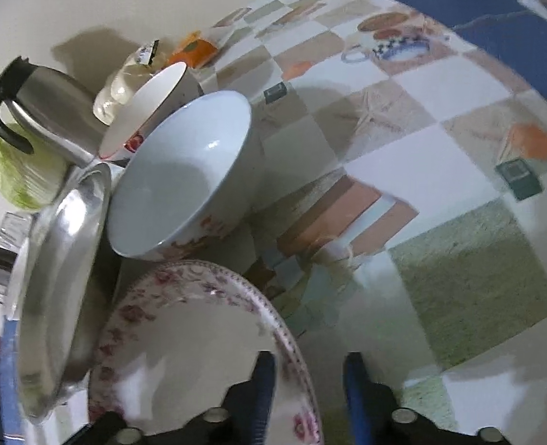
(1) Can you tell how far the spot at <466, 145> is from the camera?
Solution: ~0.13m
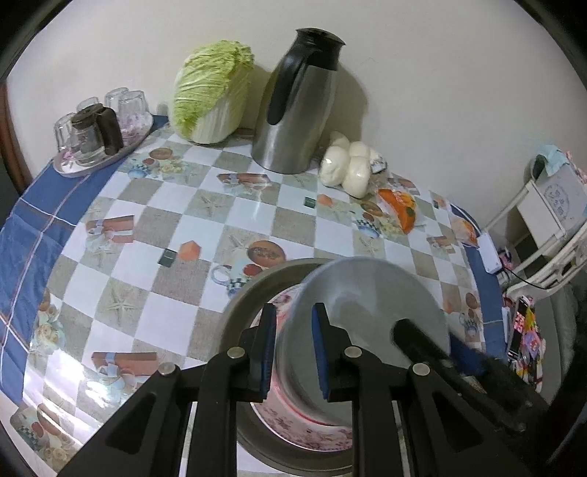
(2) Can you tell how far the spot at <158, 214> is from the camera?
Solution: ~0.29m
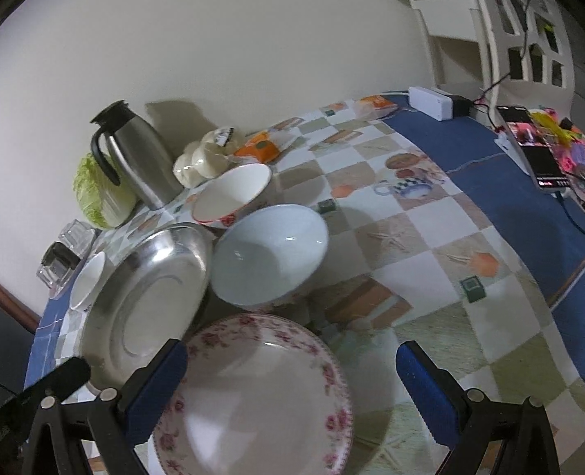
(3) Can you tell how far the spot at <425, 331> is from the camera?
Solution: ~0.17m
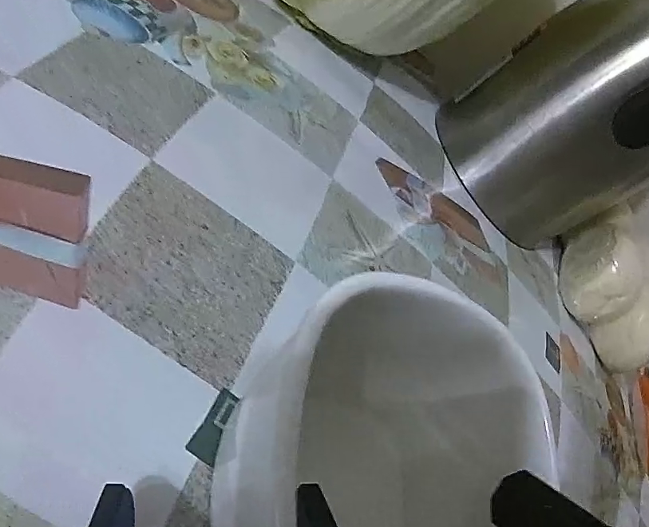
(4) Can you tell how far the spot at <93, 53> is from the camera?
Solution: ~0.18m
